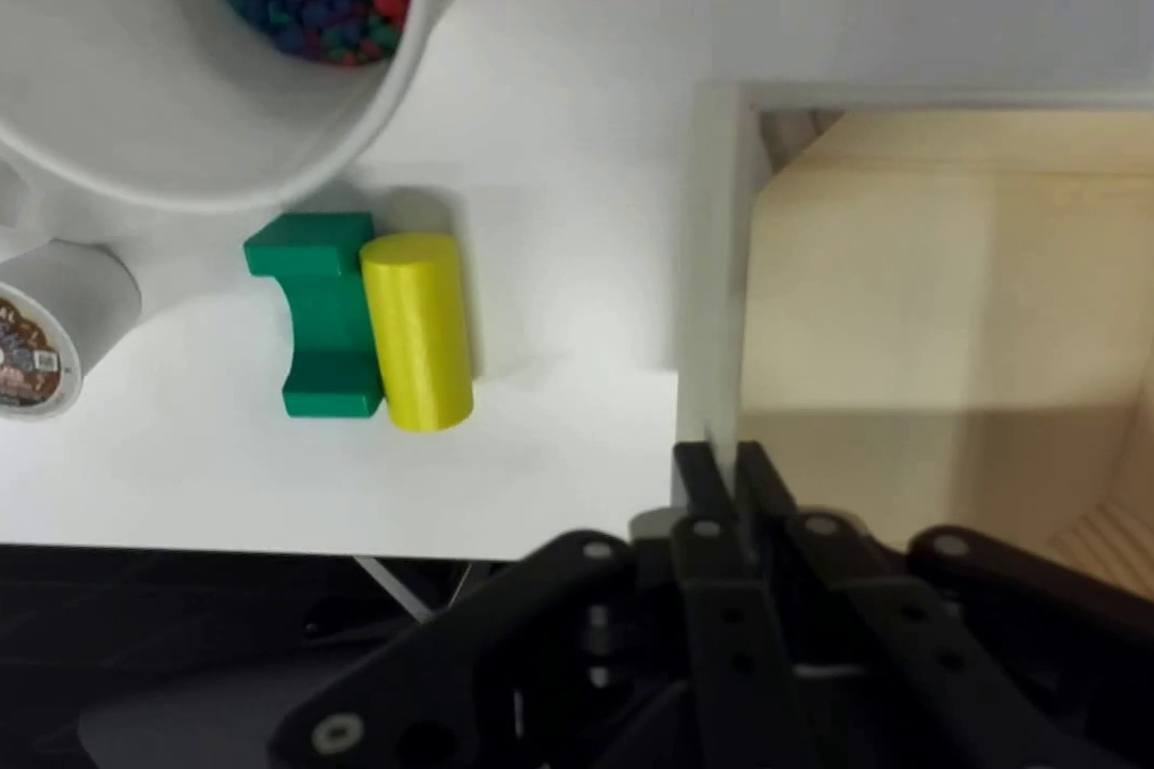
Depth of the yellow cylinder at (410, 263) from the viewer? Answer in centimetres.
It's about 22.9 cm away.
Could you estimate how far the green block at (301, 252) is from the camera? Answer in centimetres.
Looks like 23.0 cm.
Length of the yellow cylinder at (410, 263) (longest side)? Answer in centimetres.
6.3 cm, roughly.
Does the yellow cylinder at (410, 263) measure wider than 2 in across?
no
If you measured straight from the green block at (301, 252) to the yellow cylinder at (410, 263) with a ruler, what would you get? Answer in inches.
That's roughly 1.3 in.
